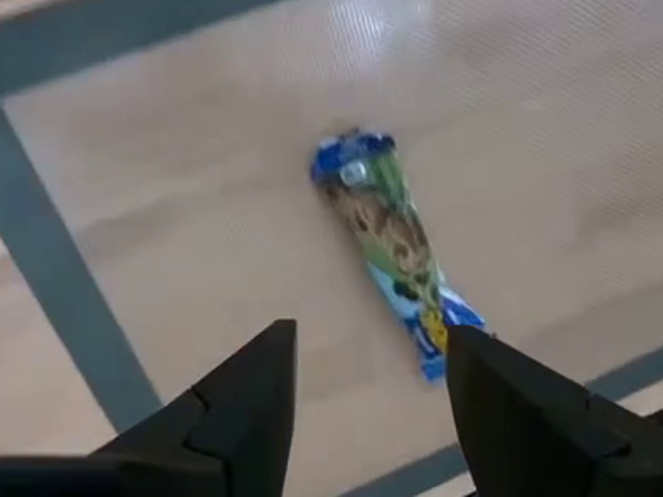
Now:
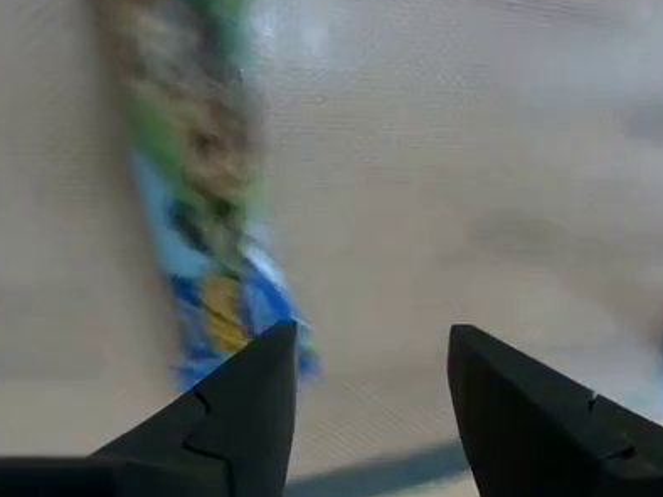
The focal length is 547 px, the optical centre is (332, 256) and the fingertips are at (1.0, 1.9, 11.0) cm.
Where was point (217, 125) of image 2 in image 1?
[407, 240]
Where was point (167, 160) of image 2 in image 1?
[388, 265]
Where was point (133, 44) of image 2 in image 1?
[356, 216]
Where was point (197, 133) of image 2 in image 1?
[398, 247]
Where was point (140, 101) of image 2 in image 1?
[366, 242]
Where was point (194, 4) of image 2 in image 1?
[380, 190]
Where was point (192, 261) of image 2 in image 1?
[413, 308]
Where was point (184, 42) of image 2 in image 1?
[381, 210]
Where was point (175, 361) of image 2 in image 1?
[418, 363]
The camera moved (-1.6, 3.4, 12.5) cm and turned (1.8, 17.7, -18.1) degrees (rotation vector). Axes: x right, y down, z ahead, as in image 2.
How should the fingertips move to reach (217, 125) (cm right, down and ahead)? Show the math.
Match in image 1: (407, 240)
Lens distortion: small
Without the rotation = (407, 240) rotated by (-1.8, -17.7, 18.1) degrees = (238, 254)
Parallax in y = 254 - 125 = 129 px
Pixels from centre = 254 - 256 = -2 px
Depth = (focal length * move down - pixels from centre * move ahead) / parallax = (547 * 3.4 - (-2) * 12.5) / 129 = (1859.8 - (-25)) / 129 = 1884.8 / 129 = 14.6 cm
Right of the camera = (x - centre x) * depth / focal length = (217 - 332) * 14.6 / 547 = -3.1 cm
Down from the camera = (y - centre y) * depth / focal length = (125 - 256) * 14.6 / 547 = -3.5 cm
Offset = (right, down, depth) - fingertips = (-3.1, -3.5, 14.6) - (1.0, 1.9, 11.0) = (-4.1, -5.4, 3.6) cm
Between the fingers? no
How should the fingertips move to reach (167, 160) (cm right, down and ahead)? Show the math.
Match in image 1: (388, 265)
Lens distortion: small
Without the rotation = (388, 265) rotated by (-1.8, -17.7, 18.1) degrees = (211, 273)
Parallax in y = 273 - 160 = 113 px
Pixels from centre = 273 - 256 = 17 px
Depth = (focal length * move down - pixels from centre * move ahead) / parallax = (547 * 3.4 - 17 * 12.5) / 113 = (1859.8 - 212.5) / 113 = 1647.3 / 113 = 14.6 cm
Right of the camera = (x - centre x) * depth / focal length = (167 - 332) * 14.6 / 547 = -4.4 cm
Down from the camera = (y - centre y) * depth / focal length = (160 - 256) * 14.6 / 547 = -2.6 cm
Offset = (right, down, depth) - fingertips = (-4.4, -2.6, 14.6) - (1.0, 1.9, 11.0) = (-5.4, -4.5, 3.6) cm
Between the fingers? no
